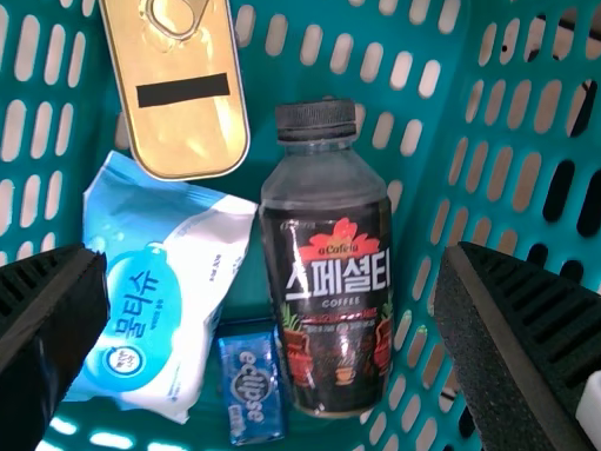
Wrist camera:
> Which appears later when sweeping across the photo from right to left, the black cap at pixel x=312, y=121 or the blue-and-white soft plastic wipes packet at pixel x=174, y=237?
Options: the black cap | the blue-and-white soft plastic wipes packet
the blue-and-white soft plastic wipes packet
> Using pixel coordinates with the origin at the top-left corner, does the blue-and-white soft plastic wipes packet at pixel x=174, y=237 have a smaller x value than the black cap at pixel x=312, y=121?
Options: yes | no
yes
